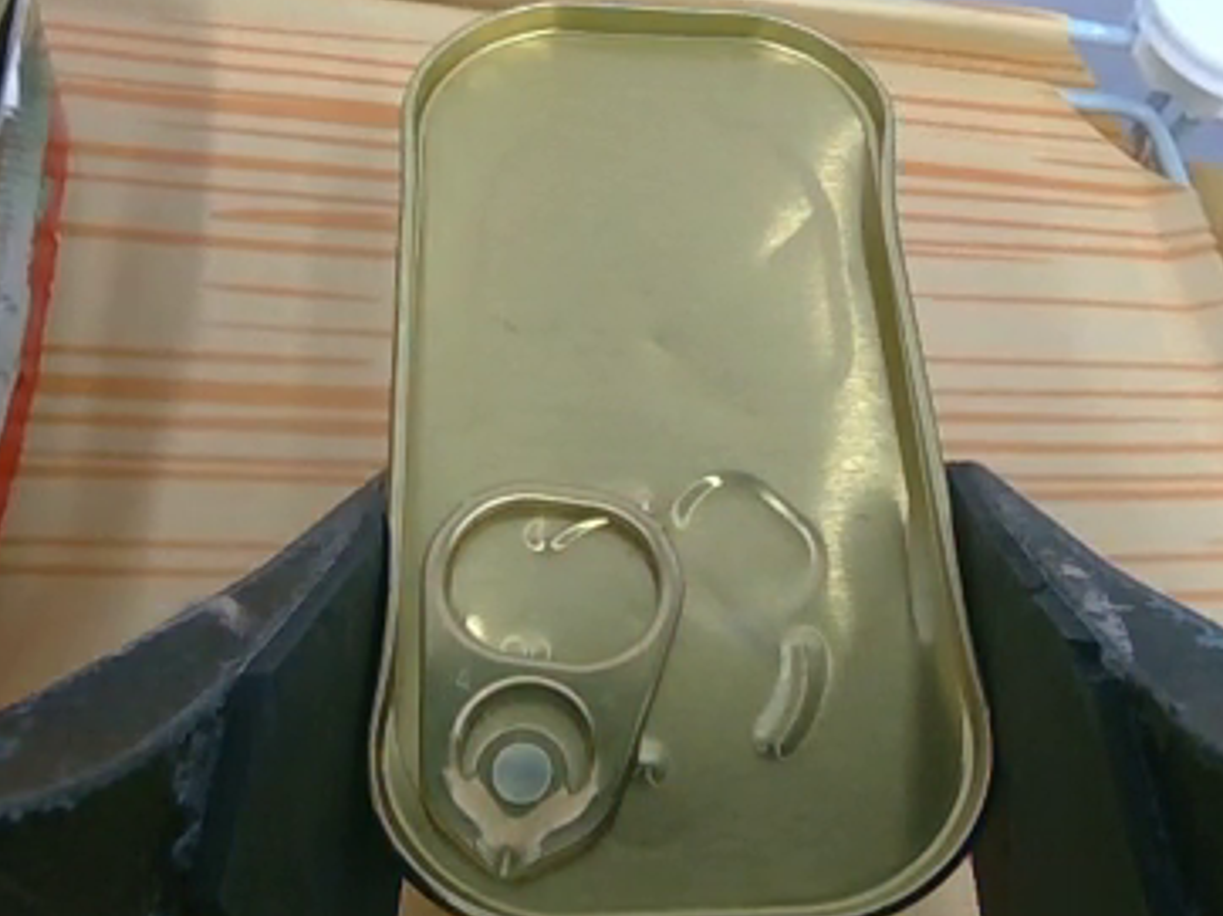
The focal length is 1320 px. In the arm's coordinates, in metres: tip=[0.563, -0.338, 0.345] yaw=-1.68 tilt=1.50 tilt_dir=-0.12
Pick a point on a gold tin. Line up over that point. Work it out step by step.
Gold tin: pixel (677, 704)
Spot straight below the gripper: (689, 492)
Error right in the image ≈ -0.006 m
Error up in the image ≈ -0.032 m
Image right, in the arm's axes = (cos(yaw), sin(yaw)) = (cos(-1.68), sin(-1.68)) = (-0.109, -0.994)
Image up, in the arm's axes = (-sin(yaw), cos(yaw)) = (0.994, -0.109)
Move = error right × image right + error up × image up = -0.006 × (-0.109, -0.994) + (-0.032) × (0.994, -0.109) = (-0.031, 0.009) m
New position = tip + move = (0.563, -0.338) + (-0.031, 0.009) = (0.532, -0.329) m
Distance to move = √((-0.031)² + 0.009²) = 0.032 m
Lined up already (within 0.02 m)? 0.032 ≥ 0.02, so no
